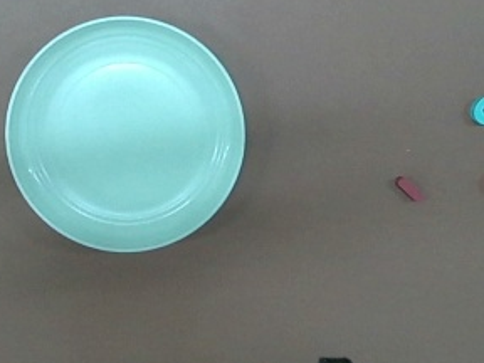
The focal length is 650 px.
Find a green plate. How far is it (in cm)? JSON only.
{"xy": [125, 135], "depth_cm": 55.8}
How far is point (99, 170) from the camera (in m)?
0.56
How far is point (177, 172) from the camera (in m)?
0.56
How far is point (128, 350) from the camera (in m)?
0.59
